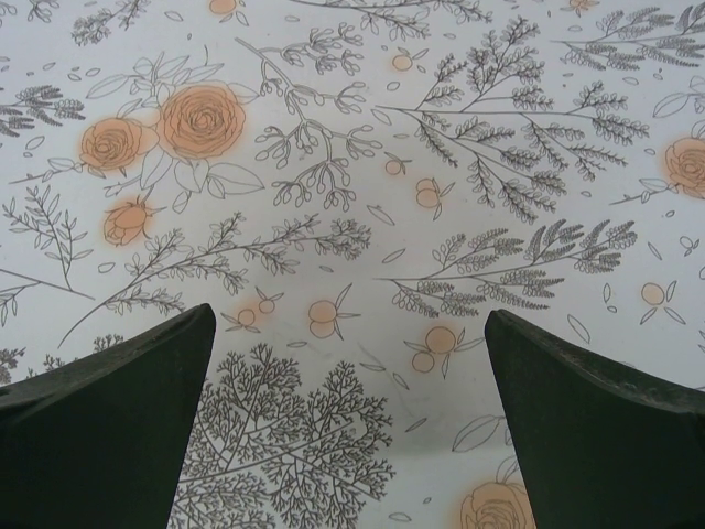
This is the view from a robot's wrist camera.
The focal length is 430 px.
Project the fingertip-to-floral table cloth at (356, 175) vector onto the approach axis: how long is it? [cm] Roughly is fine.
7

